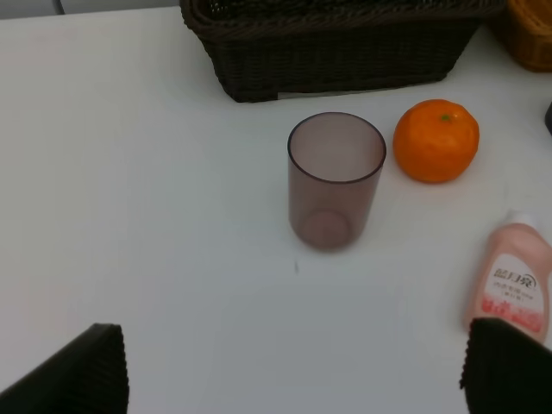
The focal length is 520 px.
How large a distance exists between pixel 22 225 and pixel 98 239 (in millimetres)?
67

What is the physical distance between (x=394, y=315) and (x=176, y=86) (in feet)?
1.096

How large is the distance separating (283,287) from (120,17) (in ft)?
1.387

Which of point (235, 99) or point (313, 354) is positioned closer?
point (313, 354)

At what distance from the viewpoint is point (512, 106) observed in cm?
55.9

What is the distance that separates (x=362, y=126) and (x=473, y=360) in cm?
29.7

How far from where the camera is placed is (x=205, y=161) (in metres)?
0.501

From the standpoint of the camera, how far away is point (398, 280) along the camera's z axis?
1.391 feet

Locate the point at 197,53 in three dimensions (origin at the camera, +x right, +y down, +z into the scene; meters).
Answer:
(-0.089, -0.172, 0.606)

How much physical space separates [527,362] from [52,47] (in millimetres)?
629

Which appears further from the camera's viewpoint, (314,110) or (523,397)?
(314,110)

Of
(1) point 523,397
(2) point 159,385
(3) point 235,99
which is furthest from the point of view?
(3) point 235,99

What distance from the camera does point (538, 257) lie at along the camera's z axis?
40.2 centimetres

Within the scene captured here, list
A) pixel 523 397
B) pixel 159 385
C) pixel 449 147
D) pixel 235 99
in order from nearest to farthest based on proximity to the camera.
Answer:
pixel 523 397, pixel 159 385, pixel 449 147, pixel 235 99

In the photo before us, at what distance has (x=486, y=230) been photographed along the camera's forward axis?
18.01 inches

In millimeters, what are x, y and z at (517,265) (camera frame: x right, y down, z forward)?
(183, 47, 400)

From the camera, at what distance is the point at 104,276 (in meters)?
0.420

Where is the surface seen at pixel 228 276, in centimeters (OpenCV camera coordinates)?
(-3.7, 5.9, 42.2)

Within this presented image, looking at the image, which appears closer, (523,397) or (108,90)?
(523,397)

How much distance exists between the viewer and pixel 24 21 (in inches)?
25.15

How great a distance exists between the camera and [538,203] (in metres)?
0.477

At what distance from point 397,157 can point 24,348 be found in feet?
1.140

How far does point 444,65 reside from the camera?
53.8cm
